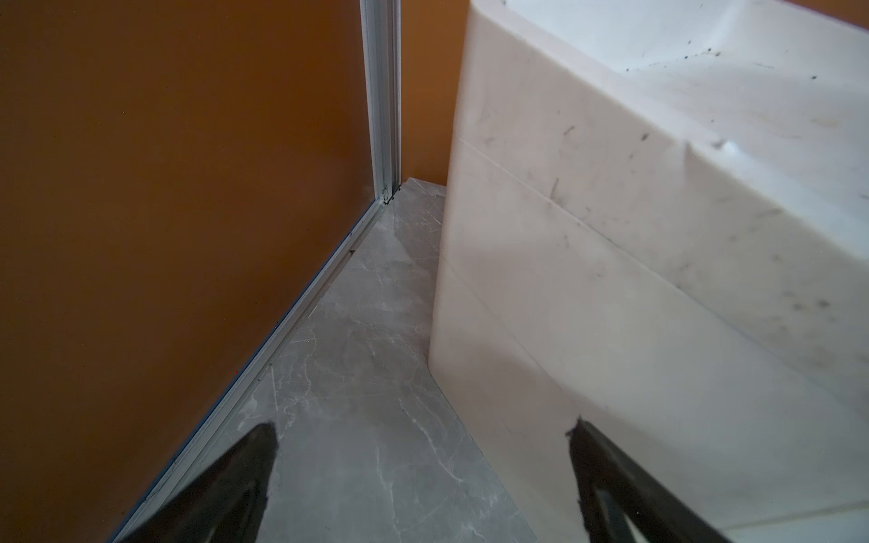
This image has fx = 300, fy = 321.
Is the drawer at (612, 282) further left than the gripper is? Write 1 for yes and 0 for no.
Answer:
0
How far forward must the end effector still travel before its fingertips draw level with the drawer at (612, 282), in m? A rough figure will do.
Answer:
approx. 0.03 m
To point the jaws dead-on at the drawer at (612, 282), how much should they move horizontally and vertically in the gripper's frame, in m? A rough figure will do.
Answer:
0.07 m right / 0.03 m up
